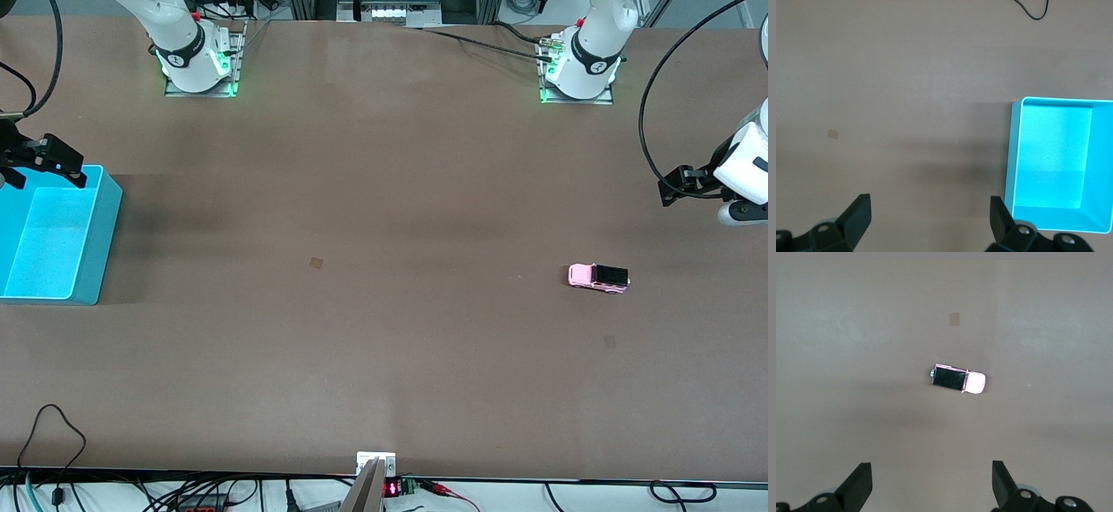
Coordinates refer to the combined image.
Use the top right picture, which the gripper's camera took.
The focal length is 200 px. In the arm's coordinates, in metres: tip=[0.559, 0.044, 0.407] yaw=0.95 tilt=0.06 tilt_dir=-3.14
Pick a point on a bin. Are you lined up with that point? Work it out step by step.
Bin: at (1010, 157)
Going straight down, the gripper lands at: (945, 137)
Error right in the image ≈ 0.174 m
Error up in the image ≈ -0.053 m
Image right, in the arm's axes = (cos(yaw), sin(yaw)) = (cos(0.95), sin(0.95)) = (0.582, 0.813)
Image up, in the arm's axes = (-sin(yaw), cos(yaw)) = (-0.813, 0.582)
Move = error right * image right + error up * image up = 0.174 * (0.582, 0.813) + (-0.053) * (-0.813, 0.582) = (0.144, 0.111) m
New position = tip + move = (0.559, 0.044) + (0.144, 0.111) = (0.703, 0.155) m
Distance to move = sqrt(0.144^2 + 0.111^2) = 0.182 m
Lined up (within 0.02 m)? 0.182 >= 0.02, so no
